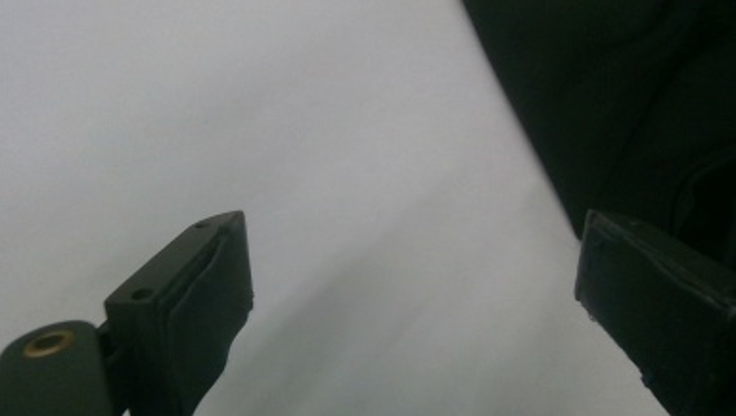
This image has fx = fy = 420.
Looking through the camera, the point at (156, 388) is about 2.6 in away.
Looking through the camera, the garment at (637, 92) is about 6.9 in away.
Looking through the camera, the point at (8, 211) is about 5.5 in away.
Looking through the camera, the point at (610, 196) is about 6.5 in away.
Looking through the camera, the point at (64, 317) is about 5.0 in away.
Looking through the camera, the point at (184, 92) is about 6.7 in away.
